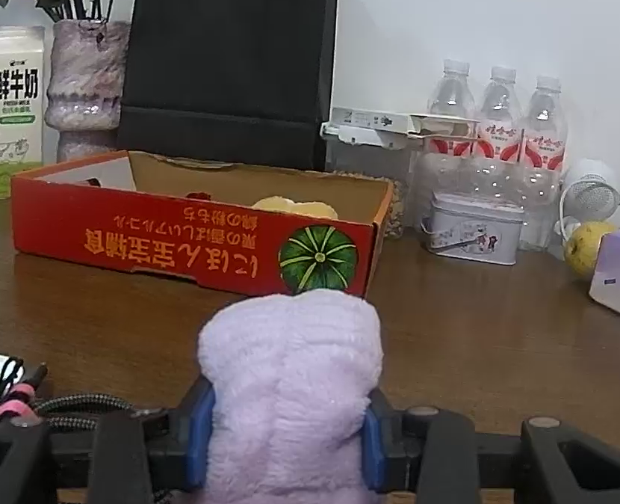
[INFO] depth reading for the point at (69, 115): 26 inches.
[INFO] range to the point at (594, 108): 26 inches.
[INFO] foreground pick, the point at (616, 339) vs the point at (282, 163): The point at (616, 339).
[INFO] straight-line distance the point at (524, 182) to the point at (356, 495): 24 inches.
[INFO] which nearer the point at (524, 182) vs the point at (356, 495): The point at (356, 495).
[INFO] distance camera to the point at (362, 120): 24 inches.
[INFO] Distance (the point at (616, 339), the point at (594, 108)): 15 inches.
